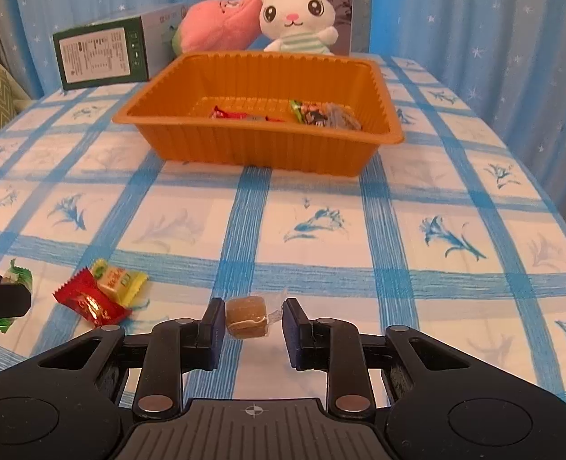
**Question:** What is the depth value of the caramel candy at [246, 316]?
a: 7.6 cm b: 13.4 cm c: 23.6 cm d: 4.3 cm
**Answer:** b

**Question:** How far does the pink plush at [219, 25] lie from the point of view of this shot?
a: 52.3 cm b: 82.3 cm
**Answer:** a

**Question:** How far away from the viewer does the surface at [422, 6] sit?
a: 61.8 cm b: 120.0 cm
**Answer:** a

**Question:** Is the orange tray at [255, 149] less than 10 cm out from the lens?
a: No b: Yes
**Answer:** a

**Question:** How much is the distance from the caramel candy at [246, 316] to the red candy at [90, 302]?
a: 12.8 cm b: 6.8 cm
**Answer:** a

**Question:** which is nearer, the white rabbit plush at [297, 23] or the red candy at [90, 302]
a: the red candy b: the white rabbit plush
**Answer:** a

